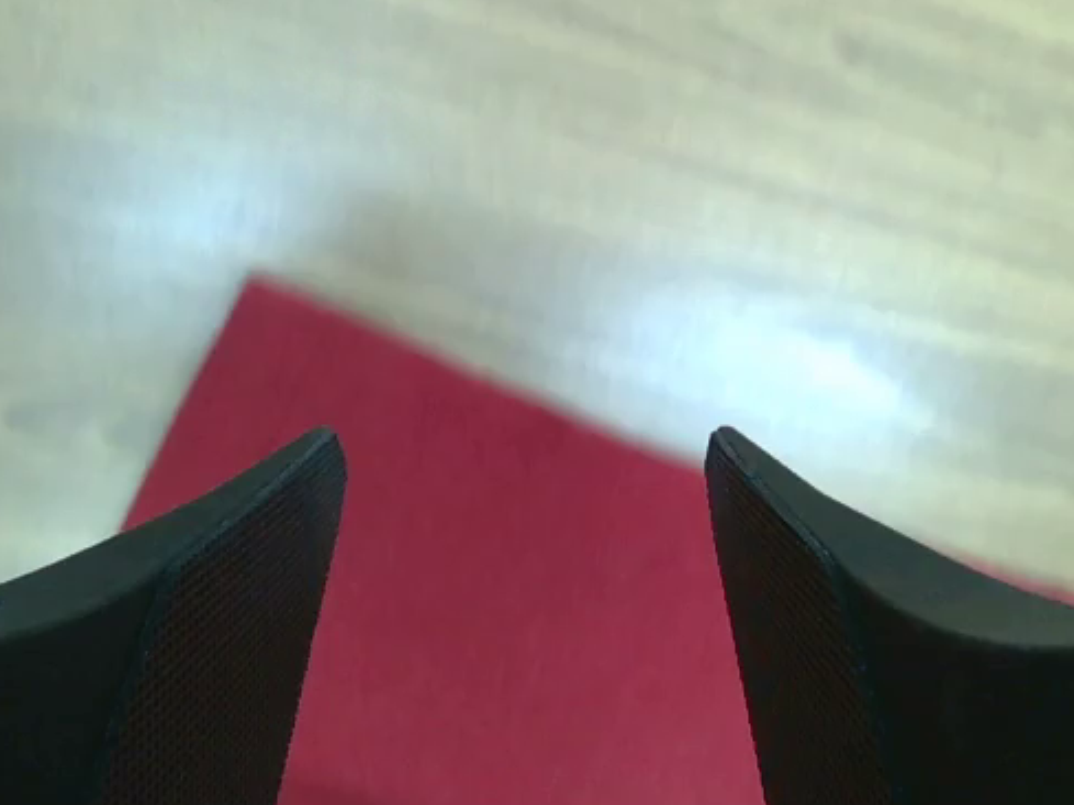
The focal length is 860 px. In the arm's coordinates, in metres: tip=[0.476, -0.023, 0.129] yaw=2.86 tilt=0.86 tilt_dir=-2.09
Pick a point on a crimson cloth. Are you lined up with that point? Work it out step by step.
Crimson cloth: pixel (522, 689)
Spot straight below the gripper: (439, 387)
Gap right in the picture ≈ 0.025 m
Gap up in the picture ≈ -0.096 m
Picture right, in the arm's axes = (cos(yaw), sin(yaw)) = (cos(2.86), sin(2.86)) = (-0.961, 0.278)
Picture up, in the arm's axes = (-sin(yaw), cos(yaw)) = (-0.278, -0.961)
Move = gap right × picture right + gap up × picture up = 0.025 × (-0.961, 0.278) + (-0.096) × (-0.278, -0.961) = (0.003, 0.099) m
Goal = tip + move = (0.476, -0.023) + (0.003, 0.099) = (0.479, 0.076) m
Length of the move = √(0.003² + 0.099²) = 0.099 m
Lined up (within 0.02 m)? 0.099 ≥ 0.02, so no
